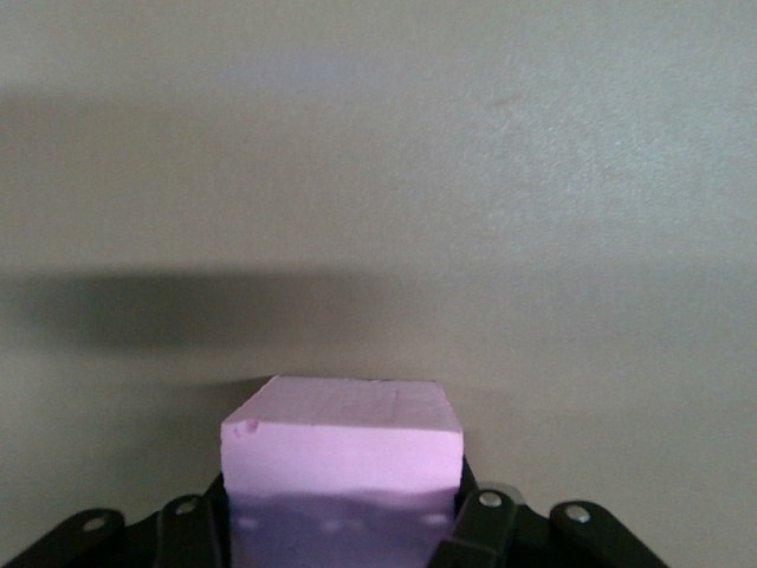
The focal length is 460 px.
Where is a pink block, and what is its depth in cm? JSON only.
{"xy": [343, 468], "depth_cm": 11.4}
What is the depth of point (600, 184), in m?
0.162
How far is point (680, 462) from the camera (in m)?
0.174
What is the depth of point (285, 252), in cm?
16.7
